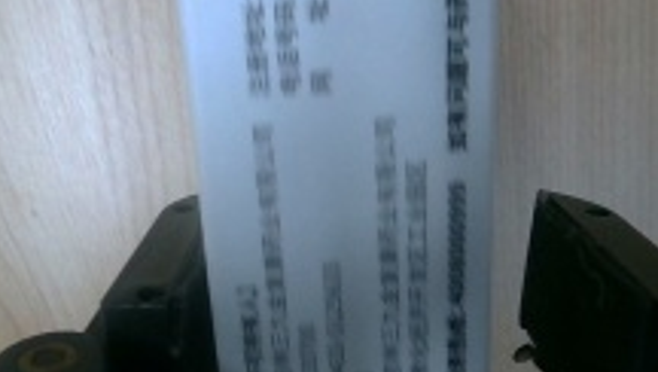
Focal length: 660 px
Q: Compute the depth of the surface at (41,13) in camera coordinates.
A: Estimated at 14.6 centimeters.
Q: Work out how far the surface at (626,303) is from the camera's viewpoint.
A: Depth: 7.4 centimeters.
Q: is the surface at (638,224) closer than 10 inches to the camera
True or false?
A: true
